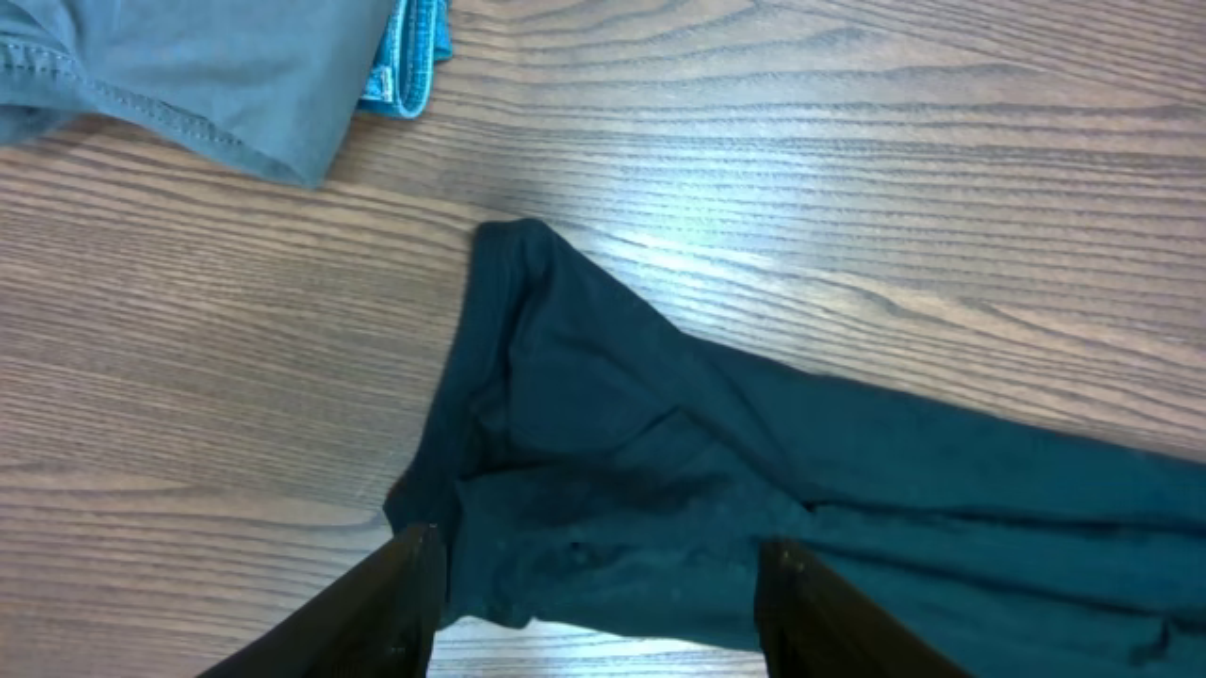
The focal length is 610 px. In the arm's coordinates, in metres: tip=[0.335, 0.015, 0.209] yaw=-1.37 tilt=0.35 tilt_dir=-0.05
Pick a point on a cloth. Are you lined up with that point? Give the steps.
Cloth: at (634, 451)
Where the gripper would land: (566, 359)
Error right in the picture ≈ 0.034 m
Error up in the picture ≈ -0.048 m
Picture right, in the arm's axes = (cos(yaw), sin(yaw)) = (cos(-1.37), sin(-1.37)) = (0.199, -0.980)
Picture up, in the arm's axes = (-sin(yaw), cos(yaw)) = (0.980, 0.199)
Move = error right · picture right + error up · picture up = 0.034 · (0.199, -0.980) + (-0.048) · (0.980, 0.199) = (-0.040, -0.043) m
Target = tip + move = (0.335, 0.015) + (-0.040, -0.043) = (0.295, -0.028) m
Length of the move = √((-0.040)² + (-0.043)²) = 0.059 m
Lined up (within 0.02 m)? 0.059 ≥ 0.02, so no
